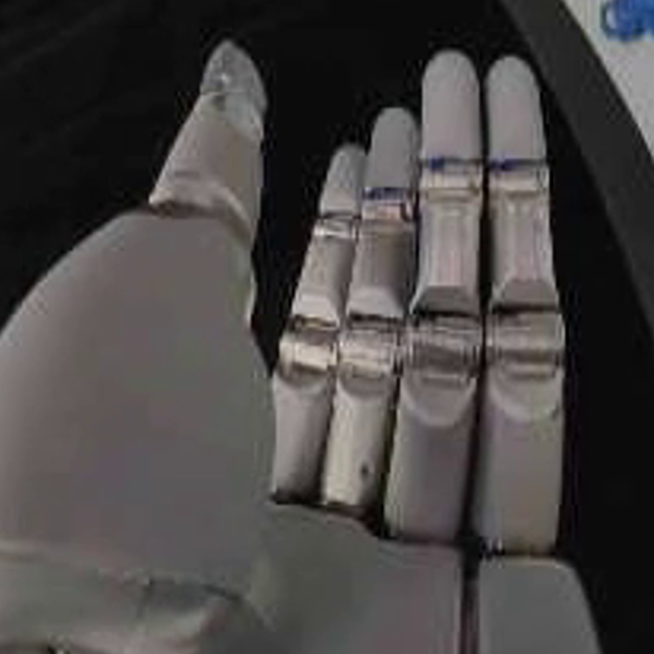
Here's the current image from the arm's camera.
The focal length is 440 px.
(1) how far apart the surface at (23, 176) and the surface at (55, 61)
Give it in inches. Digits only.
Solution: 10.1
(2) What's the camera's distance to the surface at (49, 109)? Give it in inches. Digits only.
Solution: 31.8
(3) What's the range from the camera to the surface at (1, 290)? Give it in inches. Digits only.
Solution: 29.6
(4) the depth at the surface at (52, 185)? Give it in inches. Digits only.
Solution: 30.4
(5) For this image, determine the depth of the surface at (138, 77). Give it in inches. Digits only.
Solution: 30.6
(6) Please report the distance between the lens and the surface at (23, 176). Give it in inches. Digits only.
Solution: 31.1
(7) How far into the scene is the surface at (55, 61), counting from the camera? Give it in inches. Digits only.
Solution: 32.5
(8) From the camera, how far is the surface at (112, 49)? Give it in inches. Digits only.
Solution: 31.5
